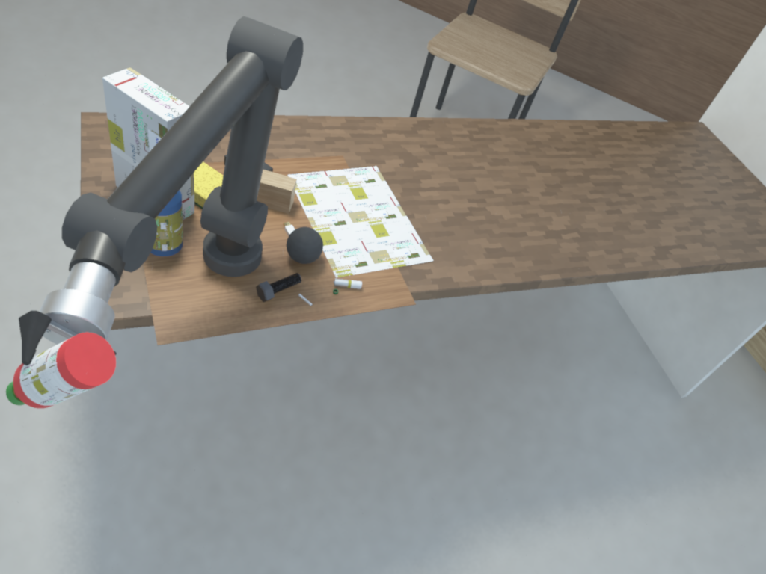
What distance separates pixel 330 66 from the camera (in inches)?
116.80

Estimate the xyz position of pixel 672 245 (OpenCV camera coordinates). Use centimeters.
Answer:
(67.8, -9.7, 145.4)

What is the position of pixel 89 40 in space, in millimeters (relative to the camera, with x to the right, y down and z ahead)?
(-1264, -1061, 2676)

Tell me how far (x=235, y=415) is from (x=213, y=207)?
0.820 m

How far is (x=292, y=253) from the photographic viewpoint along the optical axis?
3.678ft

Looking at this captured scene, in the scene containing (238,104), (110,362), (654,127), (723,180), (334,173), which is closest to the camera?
(110,362)

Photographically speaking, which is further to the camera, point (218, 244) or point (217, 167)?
point (217, 167)

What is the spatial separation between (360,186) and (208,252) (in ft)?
1.310

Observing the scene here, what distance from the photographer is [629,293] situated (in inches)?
88.95

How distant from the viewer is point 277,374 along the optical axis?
1790 millimetres

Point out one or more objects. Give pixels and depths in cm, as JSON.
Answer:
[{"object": "ball", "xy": [304, 245], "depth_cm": 111.0}]

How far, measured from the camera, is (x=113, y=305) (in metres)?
1.011

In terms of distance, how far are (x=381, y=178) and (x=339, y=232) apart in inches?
8.39

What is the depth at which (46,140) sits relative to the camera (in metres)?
2.216

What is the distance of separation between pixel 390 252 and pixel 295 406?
0.696m

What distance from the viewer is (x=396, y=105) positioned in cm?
287.4

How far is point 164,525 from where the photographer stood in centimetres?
145.6

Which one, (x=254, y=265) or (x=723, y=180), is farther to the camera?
(x=723, y=180)
